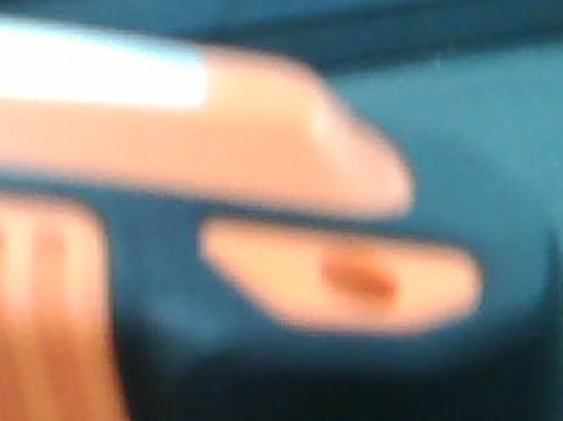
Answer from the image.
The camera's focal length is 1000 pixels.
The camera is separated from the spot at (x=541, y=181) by 49.1 cm.
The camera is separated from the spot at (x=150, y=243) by 6.4 cm.
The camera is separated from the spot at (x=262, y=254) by 6.7 cm.
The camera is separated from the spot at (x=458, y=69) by 68.7 cm.
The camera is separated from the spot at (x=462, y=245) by 7.4 cm.
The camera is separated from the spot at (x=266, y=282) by 6.5 cm.
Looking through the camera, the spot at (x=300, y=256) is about 6.7 cm away.
